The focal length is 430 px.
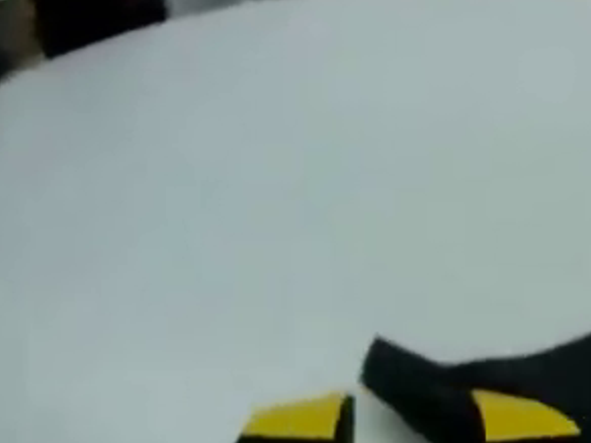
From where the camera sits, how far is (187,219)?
0.277 m

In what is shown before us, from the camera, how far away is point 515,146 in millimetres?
252

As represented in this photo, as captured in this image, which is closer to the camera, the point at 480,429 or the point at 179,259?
the point at 480,429

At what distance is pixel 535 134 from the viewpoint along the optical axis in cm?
25.7

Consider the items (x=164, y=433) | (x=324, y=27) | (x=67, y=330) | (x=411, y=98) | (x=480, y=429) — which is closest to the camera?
(x=480, y=429)

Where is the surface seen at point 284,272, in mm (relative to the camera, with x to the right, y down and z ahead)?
(-6, 25, 218)

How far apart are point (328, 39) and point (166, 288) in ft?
1.323

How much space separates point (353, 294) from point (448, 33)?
0.392 metres

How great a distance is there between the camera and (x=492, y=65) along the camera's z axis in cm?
35.9

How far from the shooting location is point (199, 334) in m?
0.200

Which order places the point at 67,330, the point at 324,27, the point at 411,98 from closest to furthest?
the point at 67,330, the point at 411,98, the point at 324,27

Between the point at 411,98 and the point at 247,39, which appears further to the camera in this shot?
the point at 247,39

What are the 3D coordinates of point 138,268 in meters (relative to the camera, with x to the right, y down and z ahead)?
(-0.097, 0.028, 0.251)

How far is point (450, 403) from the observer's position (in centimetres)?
11.1

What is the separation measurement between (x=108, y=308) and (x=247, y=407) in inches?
4.49

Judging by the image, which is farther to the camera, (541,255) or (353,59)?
(353,59)

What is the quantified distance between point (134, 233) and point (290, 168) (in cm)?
11.6

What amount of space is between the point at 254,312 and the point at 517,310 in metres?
0.120

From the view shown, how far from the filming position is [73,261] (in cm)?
27.6

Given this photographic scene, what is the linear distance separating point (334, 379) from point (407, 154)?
0.163m

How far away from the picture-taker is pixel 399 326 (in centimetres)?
17.5

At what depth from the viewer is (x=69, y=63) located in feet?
3.213

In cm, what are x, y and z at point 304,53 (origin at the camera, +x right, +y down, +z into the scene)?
(0.4, -19.9, 48.8)
